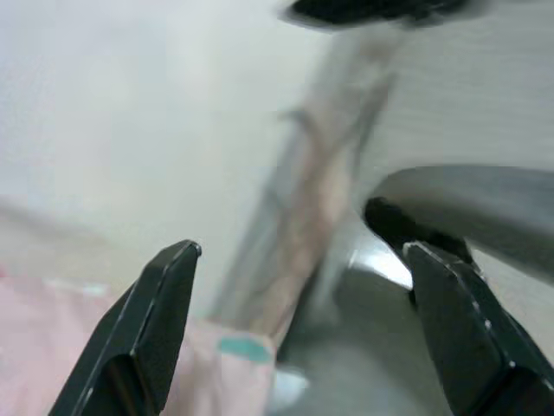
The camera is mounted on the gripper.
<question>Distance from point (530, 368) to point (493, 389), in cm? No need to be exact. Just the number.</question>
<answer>1</answer>
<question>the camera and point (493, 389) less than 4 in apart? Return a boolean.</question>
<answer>True</answer>
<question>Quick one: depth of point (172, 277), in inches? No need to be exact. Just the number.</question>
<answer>3</answer>
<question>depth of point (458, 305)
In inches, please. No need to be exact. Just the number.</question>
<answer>3</answer>
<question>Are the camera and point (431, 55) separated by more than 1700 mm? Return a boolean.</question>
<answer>False</answer>
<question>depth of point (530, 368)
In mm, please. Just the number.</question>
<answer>64</answer>
